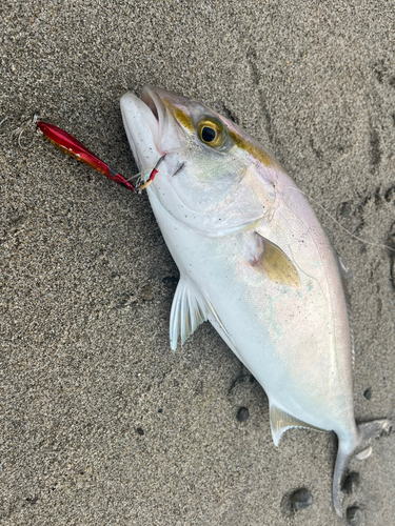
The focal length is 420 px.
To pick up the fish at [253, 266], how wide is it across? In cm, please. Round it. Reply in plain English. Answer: The real-world width of the fish at [253, 266] is close to 13 cm.
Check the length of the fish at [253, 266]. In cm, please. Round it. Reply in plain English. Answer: Judging from the image, the fish at [253, 266] is about 34 cm long.
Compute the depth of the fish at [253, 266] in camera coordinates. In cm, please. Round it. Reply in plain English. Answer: From the lens, the fish at [253, 266] is about 30 cm away.
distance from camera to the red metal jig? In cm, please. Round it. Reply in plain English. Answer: The z-distance from the camera to the red metal jig is 29 cm.
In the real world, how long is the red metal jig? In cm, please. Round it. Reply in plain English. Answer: Measured along its longest side, the red metal jig is about 8 cm.
